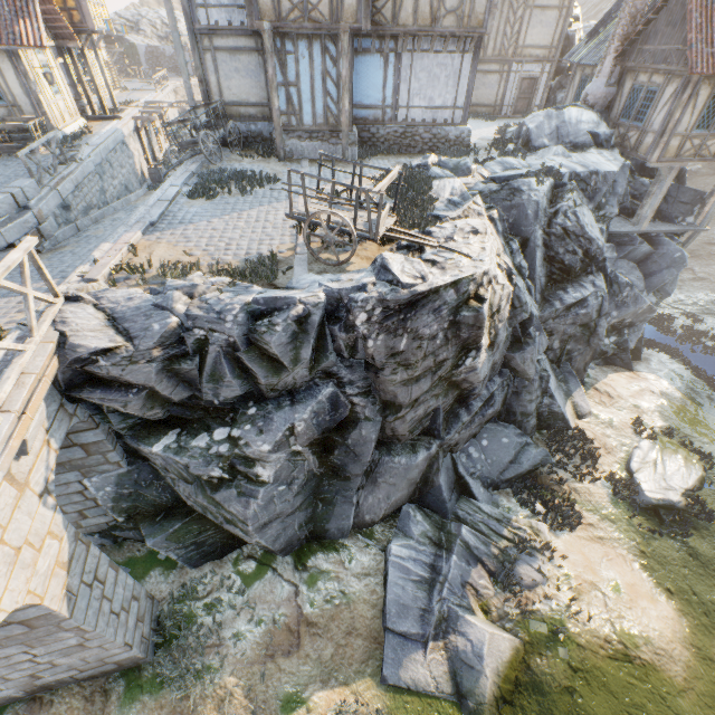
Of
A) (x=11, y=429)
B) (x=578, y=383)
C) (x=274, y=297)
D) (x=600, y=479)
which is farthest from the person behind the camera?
(x=578, y=383)

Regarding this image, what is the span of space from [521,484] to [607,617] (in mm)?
3831

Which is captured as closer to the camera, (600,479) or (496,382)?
(496,382)

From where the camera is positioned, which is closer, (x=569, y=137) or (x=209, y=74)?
(x=209, y=74)

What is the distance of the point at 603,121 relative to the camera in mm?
17312

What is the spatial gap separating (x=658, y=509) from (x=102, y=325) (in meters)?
16.4

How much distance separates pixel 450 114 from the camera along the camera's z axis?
602 inches

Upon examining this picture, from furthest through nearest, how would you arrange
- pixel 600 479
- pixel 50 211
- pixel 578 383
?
pixel 578 383, pixel 600 479, pixel 50 211

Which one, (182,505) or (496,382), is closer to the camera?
(182,505)

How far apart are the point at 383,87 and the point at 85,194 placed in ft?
40.9

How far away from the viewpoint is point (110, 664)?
6949 mm

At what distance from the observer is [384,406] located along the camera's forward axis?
26.6 feet

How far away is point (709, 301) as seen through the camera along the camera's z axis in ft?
80.3

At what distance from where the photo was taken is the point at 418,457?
911cm

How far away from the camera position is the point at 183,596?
332 inches

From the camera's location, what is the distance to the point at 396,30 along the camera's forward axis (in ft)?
42.8

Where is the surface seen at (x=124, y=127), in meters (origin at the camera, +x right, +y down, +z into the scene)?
(-12.62, -12.44, 19.38)

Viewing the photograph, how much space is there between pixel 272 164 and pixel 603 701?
61.1 ft

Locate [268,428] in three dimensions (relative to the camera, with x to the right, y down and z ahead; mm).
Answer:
(-1760, 1406, 7086)

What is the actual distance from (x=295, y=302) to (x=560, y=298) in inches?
426

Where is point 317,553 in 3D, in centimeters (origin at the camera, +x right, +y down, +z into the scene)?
(-105, 520, 948)

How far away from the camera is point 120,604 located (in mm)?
6641

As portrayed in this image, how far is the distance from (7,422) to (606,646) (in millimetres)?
12748
